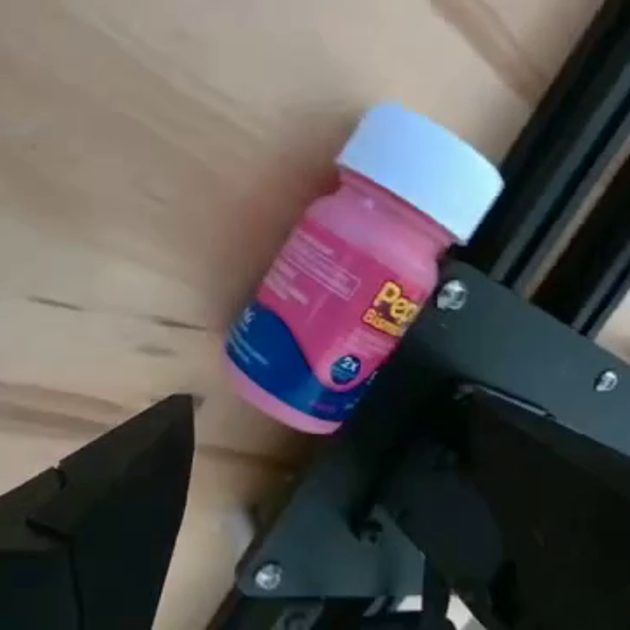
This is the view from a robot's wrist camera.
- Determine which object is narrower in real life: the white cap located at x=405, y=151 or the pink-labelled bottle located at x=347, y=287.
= white cap
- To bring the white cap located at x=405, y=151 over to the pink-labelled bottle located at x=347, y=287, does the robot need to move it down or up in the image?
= down
